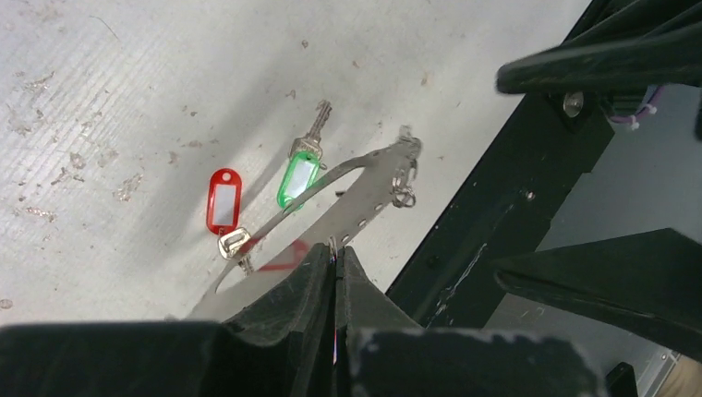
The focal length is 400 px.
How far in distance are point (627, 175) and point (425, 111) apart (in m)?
0.32

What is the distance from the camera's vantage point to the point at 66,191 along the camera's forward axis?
0.811ft

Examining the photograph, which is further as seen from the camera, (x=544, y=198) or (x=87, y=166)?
(x=544, y=198)

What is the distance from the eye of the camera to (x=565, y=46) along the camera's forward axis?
4.98 inches

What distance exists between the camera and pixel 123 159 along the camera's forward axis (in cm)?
25.8

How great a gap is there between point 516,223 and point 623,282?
0.975 feet

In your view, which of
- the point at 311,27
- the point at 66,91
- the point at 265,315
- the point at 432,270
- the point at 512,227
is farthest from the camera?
the point at 512,227

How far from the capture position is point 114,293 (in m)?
0.27

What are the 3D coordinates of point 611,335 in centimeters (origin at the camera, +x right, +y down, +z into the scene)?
(36.9, 19.4, 55.8)

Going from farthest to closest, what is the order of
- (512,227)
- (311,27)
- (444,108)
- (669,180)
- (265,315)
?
1. (669,180)
2. (512,227)
3. (444,108)
4. (311,27)
5. (265,315)

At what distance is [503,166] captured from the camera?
40.0 centimetres

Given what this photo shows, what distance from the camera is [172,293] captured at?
0.942ft

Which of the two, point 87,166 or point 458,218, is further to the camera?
point 458,218

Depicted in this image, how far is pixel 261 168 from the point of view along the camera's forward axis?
11.71 inches

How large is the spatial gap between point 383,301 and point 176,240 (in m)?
0.23

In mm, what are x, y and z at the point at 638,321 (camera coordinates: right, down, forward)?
(93, 40, 127)

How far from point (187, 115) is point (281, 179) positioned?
0.261 ft

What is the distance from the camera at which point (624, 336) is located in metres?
0.57

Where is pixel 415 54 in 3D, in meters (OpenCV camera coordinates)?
(0.053, -0.119, 0.334)

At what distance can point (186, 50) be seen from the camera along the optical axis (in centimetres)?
26.1

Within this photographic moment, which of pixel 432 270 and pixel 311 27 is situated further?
pixel 432 270

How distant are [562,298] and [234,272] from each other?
0.767 ft

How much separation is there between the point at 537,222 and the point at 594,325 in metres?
0.21
